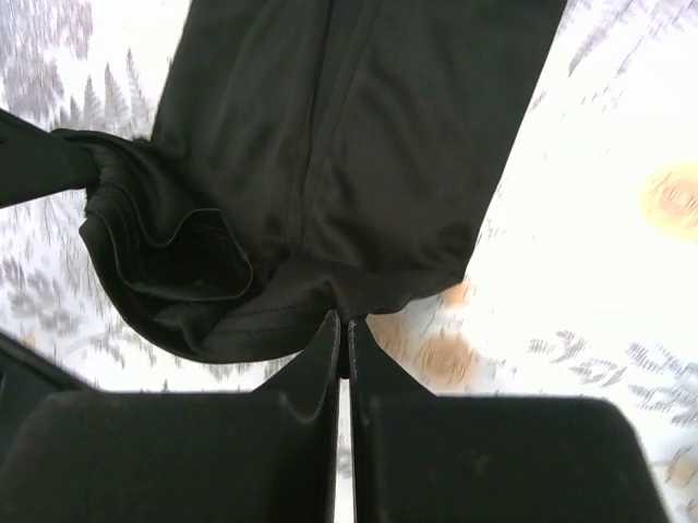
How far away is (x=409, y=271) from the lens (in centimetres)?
23.4

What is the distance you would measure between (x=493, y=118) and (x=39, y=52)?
331mm

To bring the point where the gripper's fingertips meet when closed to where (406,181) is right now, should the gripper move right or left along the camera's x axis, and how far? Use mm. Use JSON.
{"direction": "right", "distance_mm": 33}

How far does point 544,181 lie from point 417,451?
0.22m

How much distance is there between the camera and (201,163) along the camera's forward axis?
267mm

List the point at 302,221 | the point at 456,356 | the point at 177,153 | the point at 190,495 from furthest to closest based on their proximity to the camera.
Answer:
the point at 177,153, the point at 302,221, the point at 456,356, the point at 190,495

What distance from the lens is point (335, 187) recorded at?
24.5cm

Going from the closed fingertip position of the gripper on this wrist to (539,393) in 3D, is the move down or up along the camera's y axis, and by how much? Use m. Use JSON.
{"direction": "down", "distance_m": 0.046}

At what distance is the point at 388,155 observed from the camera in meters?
0.24

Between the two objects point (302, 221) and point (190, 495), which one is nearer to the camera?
point (190, 495)

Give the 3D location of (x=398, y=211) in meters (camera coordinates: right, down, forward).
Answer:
(0.027, -0.030, 0.236)

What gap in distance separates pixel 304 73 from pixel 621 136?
173 millimetres

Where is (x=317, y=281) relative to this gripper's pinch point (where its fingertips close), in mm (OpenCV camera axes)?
(-14, -11, 66)

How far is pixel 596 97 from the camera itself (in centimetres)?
21.6

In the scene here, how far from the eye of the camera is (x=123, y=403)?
34 mm

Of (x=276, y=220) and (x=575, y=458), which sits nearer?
(x=575, y=458)

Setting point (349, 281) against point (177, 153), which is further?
point (177, 153)

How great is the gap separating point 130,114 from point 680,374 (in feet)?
1.17

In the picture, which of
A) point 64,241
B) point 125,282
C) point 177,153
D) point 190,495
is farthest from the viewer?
point 64,241

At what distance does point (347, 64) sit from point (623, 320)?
0.20 m

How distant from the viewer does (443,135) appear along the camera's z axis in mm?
232

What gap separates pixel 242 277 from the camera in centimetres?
23.8

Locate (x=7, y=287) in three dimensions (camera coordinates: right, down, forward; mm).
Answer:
(-255, 15, 315)

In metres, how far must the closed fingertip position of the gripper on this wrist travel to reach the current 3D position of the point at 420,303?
0.10

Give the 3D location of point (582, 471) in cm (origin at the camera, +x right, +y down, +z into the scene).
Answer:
(1.7, 1.5, 3.0)

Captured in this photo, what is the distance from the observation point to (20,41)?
322 millimetres

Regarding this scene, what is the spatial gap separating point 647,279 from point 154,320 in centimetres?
24.4
